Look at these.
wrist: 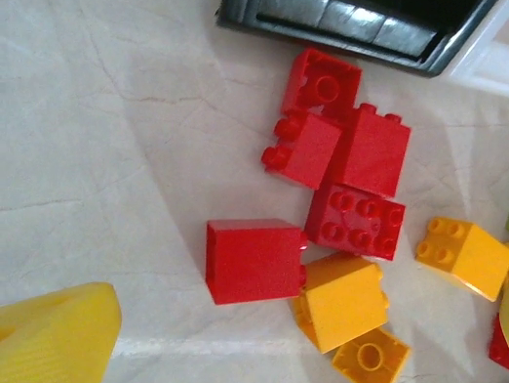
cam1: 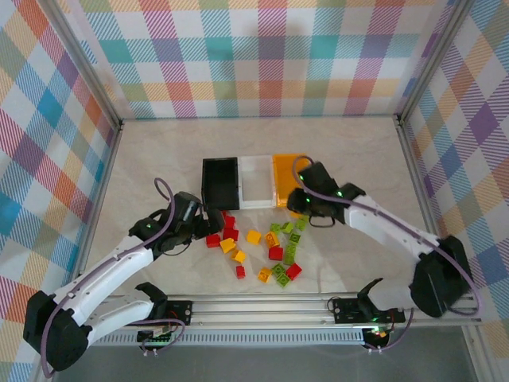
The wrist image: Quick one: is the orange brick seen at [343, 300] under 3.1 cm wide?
no

